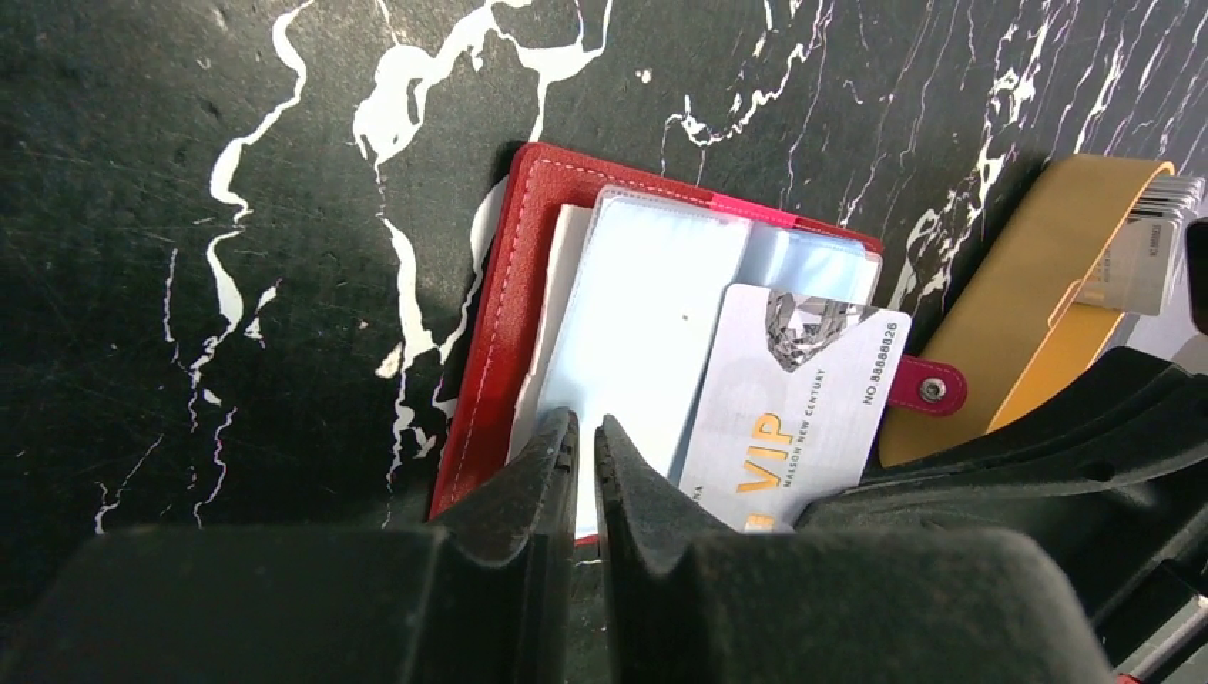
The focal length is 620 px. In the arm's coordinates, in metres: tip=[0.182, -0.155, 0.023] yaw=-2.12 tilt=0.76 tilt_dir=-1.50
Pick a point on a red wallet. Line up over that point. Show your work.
Red wallet: pixel (560, 177)
Going straight down, the gripper lands at: (557, 402)
Gap right in the image ≈ -0.001 m
Gap up in the image ≈ 0.058 m
Image right, in the arm's axes = (cos(yaw), sin(yaw)) = (cos(-2.12), sin(-2.12)) = (-0.522, -0.853)
Image up, in the arm's axes = (-sin(yaw), cos(yaw)) = (0.853, -0.522)
Move = gap right × image right + gap up × image up = -0.001 × (-0.522, -0.853) + 0.058 × (0.853, -0.522) = (0.050, -0.029) m
Target = tip + move = (0.182, -0.155) + (0.050, -0.029) = (0.232, -0.184) m
Length of the move = √(0.050² + (-0.029)²) = 0.058 m
Already lined up (within 0.02 m)? 0.058 ≥ 0.02, so no
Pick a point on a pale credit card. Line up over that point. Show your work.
Pale credit card: pixel (806, 349)
Going straight down, the gripper lands at: (557, 402)
Gap right in the image ≈ 0.065 m
Gap up in the image ≈ 0.007 m
Image right, in the arm's axes = (cos(yaw), sin(yaw)) = (cos(-2.12), sin(-2.12)) = (-0.522, -0.853)
Image up, in the arm's axes = (-sin(yaw), cos(yaw)) = (0.853, -0.522)
Move = gap right × image right + gap up × image up = 0.065 × (-0.522, -0.853) + 0.007 × (0.853, -0.522) = (-0.028, -0.059) m
Target = tip + move = (0.182, -0.155) + (-0.028, -0.059) = (0.154, -0.214) m
Length of the move = √((-0.028)² + (-0.059)²) = 0.065 m
Already lined up (within 0.02 m)? 0.065 ≥ 0.02, so no
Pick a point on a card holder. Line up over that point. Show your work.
Card holder: pixel (1020, 338)
Going straight down, the gripper lands at: (557, 402)
Gap right in the image ≈ 0.207 m
Gap up in the image ≈ -0.026 m (measured in the arm's xy plane; from this camera angle, the point appears above the landing spot)
Image right, in the arm's axes = (cos(yaw), sin(yaw)) = (cos(-2.12), sin(-2.12)) = (-0.522, -0.853)
Image up, in the arm's axes = (-sin(yaw), cos(yaw)) = (0.853, -0.522)
Move = gap right × image right + gap up × image up = 0.207 × (-0.522, -0.853) + (-0.026) × (0.853, -0.522) = (-0.130, -0.163) m
Target = tip + move = (0.182, -0.155) + (-0.130, -0.163) = (0.052, -0.318) m
Length of the move = √((-0.130)² + (-0.163)²) = 0.208 m
Already lined up (within 0.02 m)? 0.208 ≥ 0.02, so no
